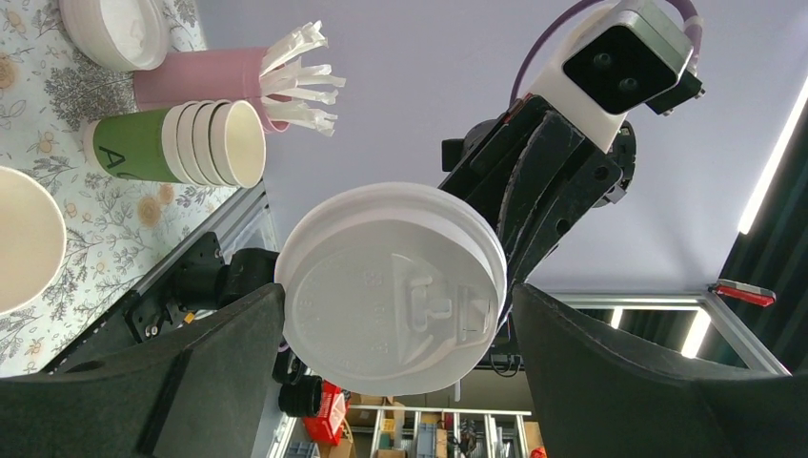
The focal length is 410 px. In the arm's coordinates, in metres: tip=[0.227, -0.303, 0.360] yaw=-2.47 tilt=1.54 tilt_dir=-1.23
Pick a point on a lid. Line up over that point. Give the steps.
Lid: pixel (391, 266)
Where the gripper would land: (399, 285)
Offset right in the image ≈ -0.010 m
Offset up in the image ≈ 0.004 m
Image right, in the arm's axes = (cos(yaw), sin(yaw)) = (cos(-2.47), sin(-2.47)) = (-0.783, -0.622)
Image up, in the arm's axes = (-sin(yaw), cos(yaw)) = (0.622, -0.783)
Move = offset right · image right + offset up · image up = -0.010 · (-0.783, -0.622) + 0.004 · (0.622, -0.783) = (0.010, 0.003) m
New position = tip + move = (0.227, -0.303) + (0.010, 0.003) = (0.237, -0.300) m
Distance to move = √(0.010² + 0.003²) = 0.010 m
Lined up before the move (within 0.02 m)? 0.010 < 0.02, so yes
